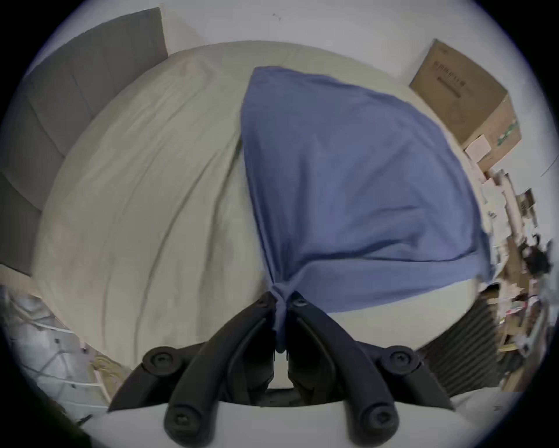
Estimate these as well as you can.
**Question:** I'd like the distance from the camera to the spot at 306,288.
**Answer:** ~0.120 meters

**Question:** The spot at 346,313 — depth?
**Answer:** ~0.124 meters

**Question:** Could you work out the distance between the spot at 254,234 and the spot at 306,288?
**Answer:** ~0.061 meters

